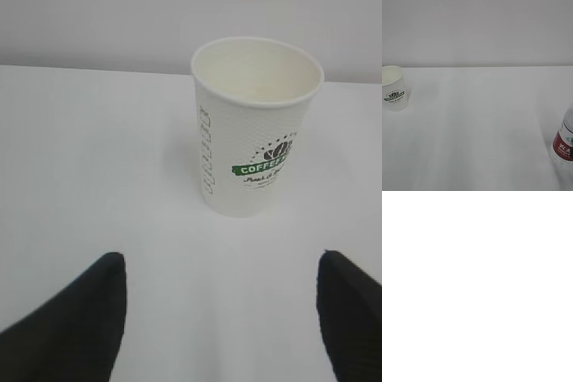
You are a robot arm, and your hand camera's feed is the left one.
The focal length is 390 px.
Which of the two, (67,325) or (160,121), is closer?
(67,325)

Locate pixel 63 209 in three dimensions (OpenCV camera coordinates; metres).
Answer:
(-0.108, 0.016, 0.345)

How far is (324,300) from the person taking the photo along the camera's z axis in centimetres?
10.8

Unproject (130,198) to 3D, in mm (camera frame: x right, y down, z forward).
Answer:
(-54, 7, 361)

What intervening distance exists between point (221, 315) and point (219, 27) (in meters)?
0.381

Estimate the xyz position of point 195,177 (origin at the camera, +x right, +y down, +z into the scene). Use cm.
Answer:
(0.5, -1.4, 38.5)

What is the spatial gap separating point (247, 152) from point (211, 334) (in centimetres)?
12.5

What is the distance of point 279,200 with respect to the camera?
364 mm

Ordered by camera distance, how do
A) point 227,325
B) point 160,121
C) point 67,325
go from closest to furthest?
point 67,325 → point 227,325 → point 160,121

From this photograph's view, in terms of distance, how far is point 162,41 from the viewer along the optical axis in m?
0.524

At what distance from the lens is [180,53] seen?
53.8cm

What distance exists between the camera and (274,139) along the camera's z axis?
0.257 m

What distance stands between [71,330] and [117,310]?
0.025 metres

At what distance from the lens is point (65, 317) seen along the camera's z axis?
0.270 ft

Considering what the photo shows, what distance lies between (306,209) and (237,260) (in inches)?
3.67

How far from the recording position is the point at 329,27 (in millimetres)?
506

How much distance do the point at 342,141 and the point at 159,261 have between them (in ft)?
0.888

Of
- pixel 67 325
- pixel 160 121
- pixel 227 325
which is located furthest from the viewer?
pixel 160 121

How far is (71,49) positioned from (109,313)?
506mm

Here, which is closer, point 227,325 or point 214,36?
point 227,325

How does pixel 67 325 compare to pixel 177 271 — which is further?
pixel 177 271

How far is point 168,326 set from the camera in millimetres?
268

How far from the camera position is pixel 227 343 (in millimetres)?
263
